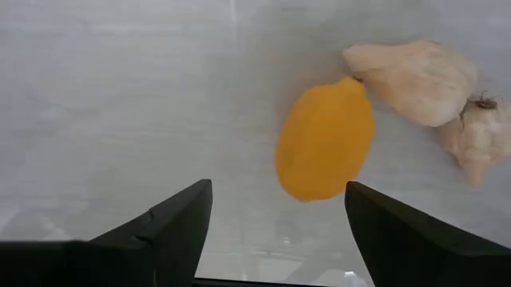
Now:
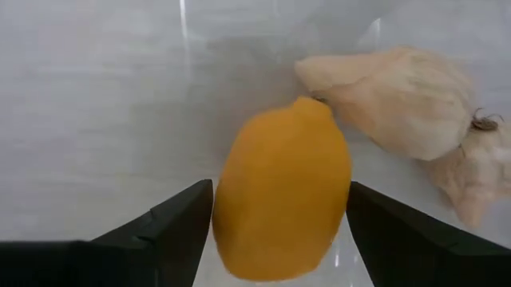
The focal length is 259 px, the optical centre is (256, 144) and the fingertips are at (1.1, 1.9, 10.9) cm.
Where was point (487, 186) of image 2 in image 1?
[481, 150]
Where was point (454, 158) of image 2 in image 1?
[457, 127]
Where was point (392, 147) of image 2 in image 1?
[408, 116]
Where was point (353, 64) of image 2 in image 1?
[386, 54]
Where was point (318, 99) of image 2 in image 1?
[357, 79]
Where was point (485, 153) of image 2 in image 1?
[482, 125]
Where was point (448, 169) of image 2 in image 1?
[454, 136]
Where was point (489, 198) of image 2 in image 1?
[486, 160]
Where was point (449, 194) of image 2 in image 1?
[456, 157]
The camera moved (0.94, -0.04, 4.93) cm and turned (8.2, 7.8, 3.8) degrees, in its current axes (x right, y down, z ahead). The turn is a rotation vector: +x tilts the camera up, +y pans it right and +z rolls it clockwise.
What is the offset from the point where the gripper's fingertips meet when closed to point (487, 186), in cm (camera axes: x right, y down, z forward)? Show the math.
In image 1: (481, 150)
Lens distortion: small
Corrected for the turn = (481, 150) rotated by (-8.2, -7.8, -3.8) degrees = (428, 172)
Shift in x = 428 - 487 = -59 px
Pixels from centre = 428 - 256 = 172 px
Depth = (focal length * move right - pixels from centre * move ahead) / shift = (259 * 0.94 - 172 * 4.93) / (-59) = (243.46 - 847.96) / (-59) = -604.5 / (-59) = 10.2 cm
Right of the camera = (x - centre x) * depth / focal length = (487 - 256) * 10.2 / 259 = 9.1 cm
Down from the camera = (y - centre y) * depth / focal length = (186 - 144) * 10.2 / 259 = 1.7 cm
From the fingertips = (right, down, depth) - fingertips = (9.1, 1.7, 10.2) - (1.1, 1.9, 10.9) = (8.0, -0.2, -0.7) cm
Between the fingers? no
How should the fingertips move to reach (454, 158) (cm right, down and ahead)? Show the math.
In image 1: (457, 127)
Lens distortion: small
Corrected for the turn = (457, 127) rotated by (-8.2, -7.8, -3.8) degrees = (405, 153)
Shift in x = 405 - 454 = -49 px
Pixels from centre = 405 - 256 = 149 px
Depth = (focal length * move right - pixels from centre * move ahead) / shift = (259 * 0.94 - 149 * 4.93) / (-49) = (243.46 - 734.57) / (-49) = -491.11 / (-49) = 10.0 cm
Right of the camera = (x - centre x) * depth / focal length = (454 - 256) * 10.0 / 259 = 7.6 cm
Down from the camera = (y - centre y) * depth / focal length = (158 - 144) * 10.0 / 259 = 0.5 cm
From the fingertips = (right, down, depth) - fingertips = (7.6, 0.5, 10.0) - (1.1, 1.9, 10.9) = (6.5, -1.4, -0.9) cm
Between the fingers? no
